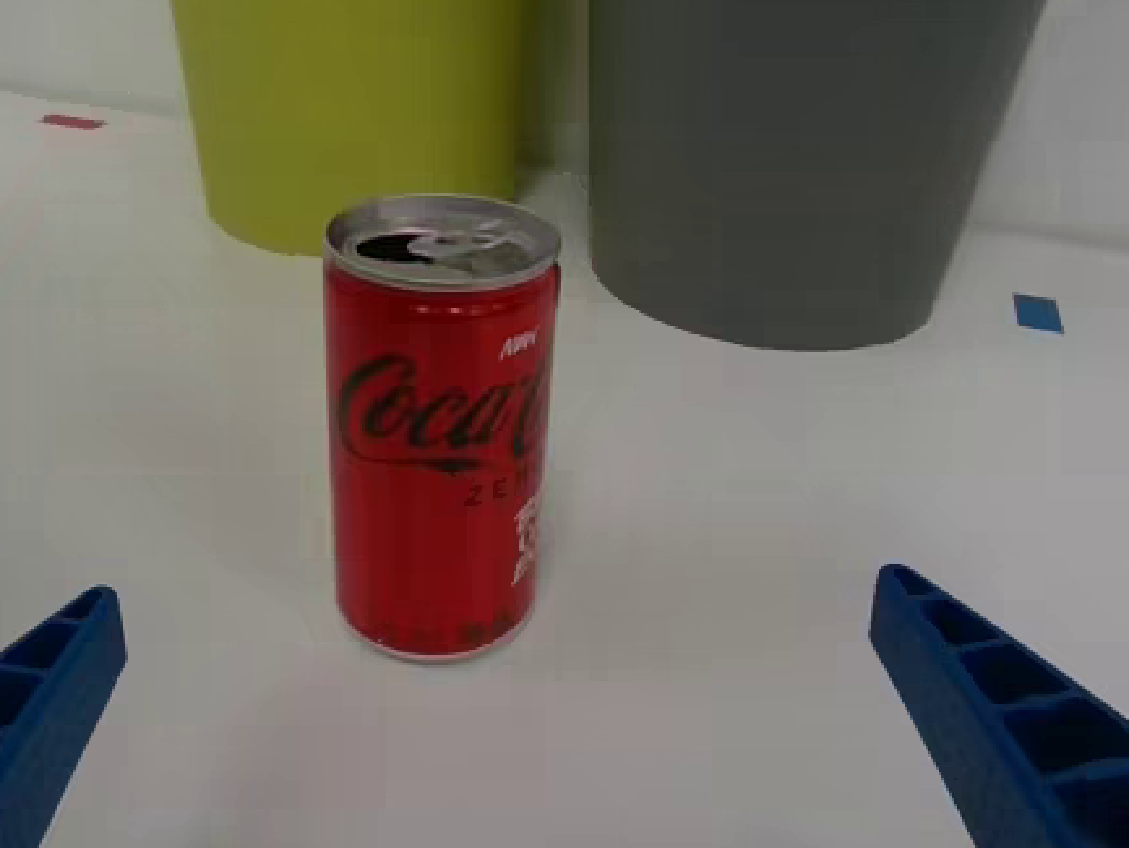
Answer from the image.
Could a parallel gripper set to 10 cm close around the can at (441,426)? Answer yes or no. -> Yes
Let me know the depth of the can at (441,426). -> Approx. 217 mm
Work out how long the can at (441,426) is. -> Approx. 111 mm
